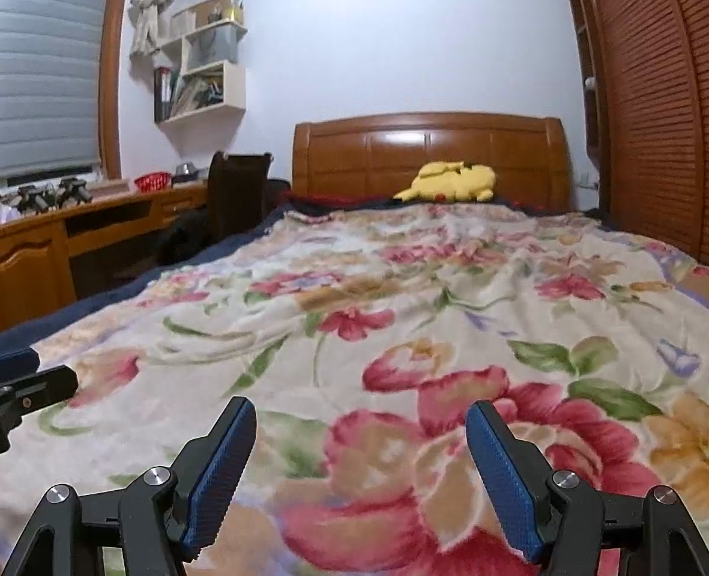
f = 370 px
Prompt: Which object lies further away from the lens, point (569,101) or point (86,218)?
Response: Point (569,101).

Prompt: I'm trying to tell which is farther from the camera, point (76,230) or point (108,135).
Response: Point (108,135).

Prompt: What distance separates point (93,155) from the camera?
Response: 1.56 meters.

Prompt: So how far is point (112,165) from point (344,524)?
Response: 2.14 meters.

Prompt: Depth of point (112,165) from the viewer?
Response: 1.65 meters.

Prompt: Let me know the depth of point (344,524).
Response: 0.19 meters.

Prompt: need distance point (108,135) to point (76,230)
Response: 0.81 meters.

